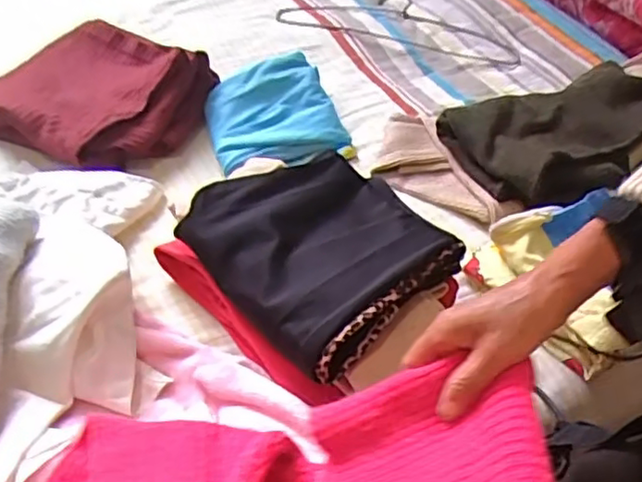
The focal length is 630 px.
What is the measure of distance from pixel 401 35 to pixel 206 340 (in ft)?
1.891

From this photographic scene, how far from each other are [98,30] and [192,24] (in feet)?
0.408

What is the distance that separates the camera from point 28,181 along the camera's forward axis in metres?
0.692

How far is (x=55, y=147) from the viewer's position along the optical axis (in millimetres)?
779

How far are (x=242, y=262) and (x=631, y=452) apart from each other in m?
0.366

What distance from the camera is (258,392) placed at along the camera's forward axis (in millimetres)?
538

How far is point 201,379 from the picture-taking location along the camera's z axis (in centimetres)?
56.8

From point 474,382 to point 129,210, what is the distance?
45.2 cm

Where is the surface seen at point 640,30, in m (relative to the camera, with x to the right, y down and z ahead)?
(0.480, -0.314, 0.921)

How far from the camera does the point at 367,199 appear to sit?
647 mm

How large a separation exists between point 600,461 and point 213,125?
0.603 meters

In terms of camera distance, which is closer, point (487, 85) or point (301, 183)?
point (301, 183)

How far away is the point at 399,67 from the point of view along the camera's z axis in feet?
3.061

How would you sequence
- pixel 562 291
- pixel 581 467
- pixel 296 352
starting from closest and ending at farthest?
1. pixel 562 291
2. pixel 581 467
3. pixel 296 352

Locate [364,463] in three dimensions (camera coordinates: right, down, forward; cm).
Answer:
(3.0, 15.1, 41.4)

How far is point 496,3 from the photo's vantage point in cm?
100.9

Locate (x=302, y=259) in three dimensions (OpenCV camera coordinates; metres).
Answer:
(-0.014, 0.019, 0.590)

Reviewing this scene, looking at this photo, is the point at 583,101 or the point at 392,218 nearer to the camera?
the point at 392,218

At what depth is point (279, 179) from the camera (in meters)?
0.642

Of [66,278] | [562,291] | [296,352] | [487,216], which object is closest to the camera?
[562,291]

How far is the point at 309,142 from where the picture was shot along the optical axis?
2.582 feet

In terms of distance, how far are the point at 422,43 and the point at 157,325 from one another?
1.924 ft
